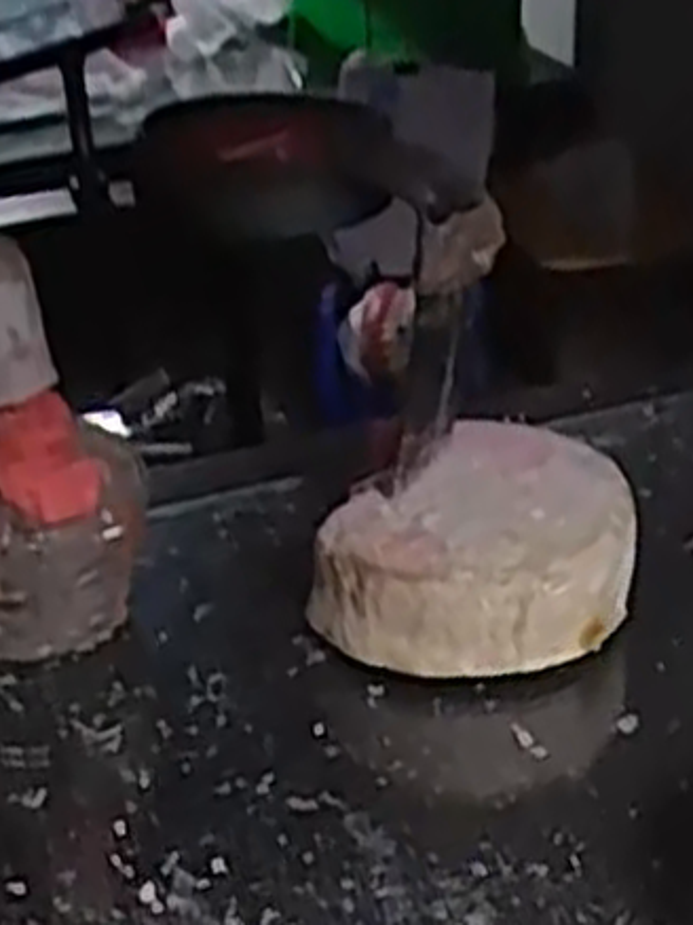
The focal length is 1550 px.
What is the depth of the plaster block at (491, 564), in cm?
44.7
